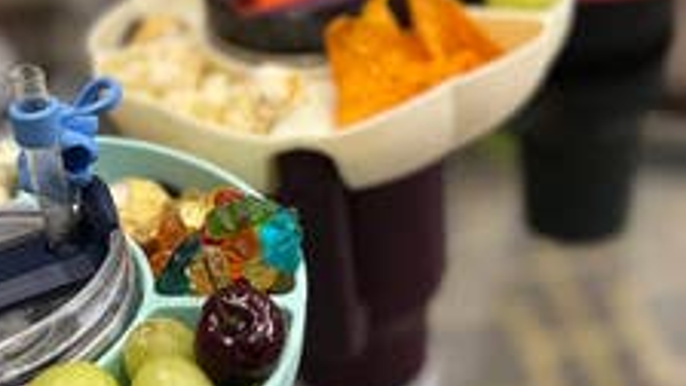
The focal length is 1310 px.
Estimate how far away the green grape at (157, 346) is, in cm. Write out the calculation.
Endpoints: (121, 357), (193, 331)
Physical size ~ 3.4 cm
Size in the image = sqrt((193 - 121)**2 + (357 - 331)**2) = 77 px
Distance from the camera = focal length * physical size / size in the image = 1310 * 3.4 / 77 = 57.8 cm
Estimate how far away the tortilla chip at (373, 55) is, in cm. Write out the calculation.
Endpoints: (334, 110), (429, 63)
Physical size ~ 6.0 cm
Size in the image = sqrt((429 - 334)**2 + (110 - 63)**2) = 106 px
Distance from the camera = focal length * physical size / size in the image = 1310 * 6.0 / 106 = 74.2 cm
